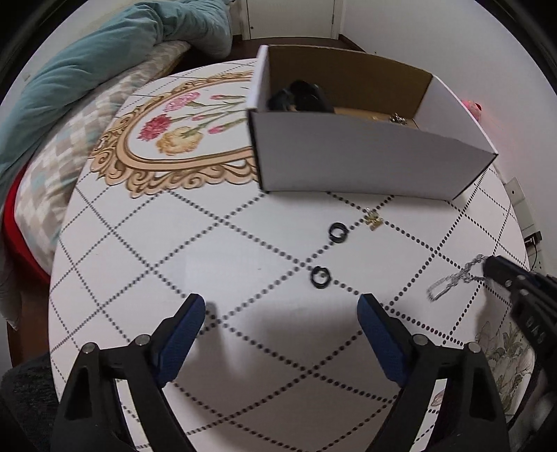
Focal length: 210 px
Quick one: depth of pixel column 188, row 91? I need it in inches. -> 8.6 inches
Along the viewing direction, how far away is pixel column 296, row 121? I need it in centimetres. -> 9.3 centimetres
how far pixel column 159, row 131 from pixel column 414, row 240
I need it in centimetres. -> 26.7 centimetres
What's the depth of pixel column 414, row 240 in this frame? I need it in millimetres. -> 136 millimetres
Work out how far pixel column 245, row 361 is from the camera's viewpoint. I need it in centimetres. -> 11.0 centimetres
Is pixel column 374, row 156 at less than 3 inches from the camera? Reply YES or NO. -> NO
